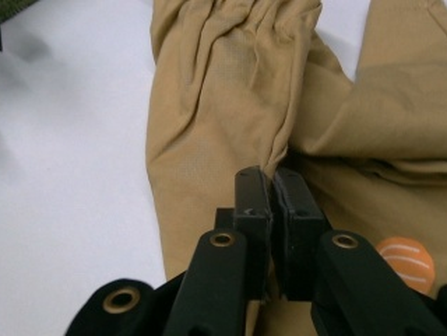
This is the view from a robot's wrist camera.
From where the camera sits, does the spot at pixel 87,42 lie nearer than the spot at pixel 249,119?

no

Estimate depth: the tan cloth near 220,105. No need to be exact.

137mm

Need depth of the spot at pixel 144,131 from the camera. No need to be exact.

192mm

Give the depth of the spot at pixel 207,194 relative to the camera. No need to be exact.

125mm

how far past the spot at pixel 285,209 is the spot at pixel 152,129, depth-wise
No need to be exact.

88mm

